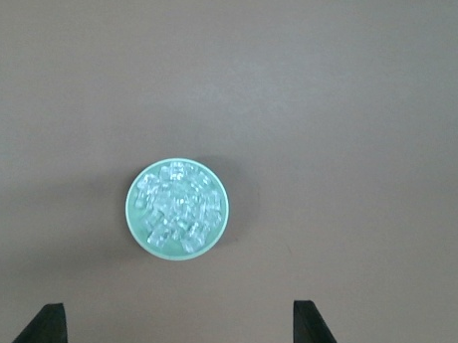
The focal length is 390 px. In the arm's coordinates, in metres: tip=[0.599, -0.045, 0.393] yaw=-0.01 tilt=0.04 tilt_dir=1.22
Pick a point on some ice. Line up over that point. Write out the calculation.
Ice: pixel (178, 208)
Spot straight below the gripper: (191, 192)
Error right in the picture: about -0.018 m
Error up in the picture: about -0.022 m
Picture right, in the arm's axes = (cos(yaw), sin(yaw)) = (cos(-0.01), sin(-0.01)) = (1.000, -0.010)
Picture up, in the arm's axes = (-sin(yaw), cos(yaw)) = (0.010, 1.000)
Move = error right * picture right + error up * picture up = -0.018 * (1.000, -0.010) + (-0.022) * (0.010, 1.000) = (-0.018, -0.022) m
Target = tip + move = (0.599, -0.045) + (-0.018, -0.022) = (0.581, -0.067) m
Length of the move = sqrt((-0.018)^2 + (-0.022)^2) = 0.028 m
Lined up before moving (within 0.02 m)? 0.028 >= 0.02, so no
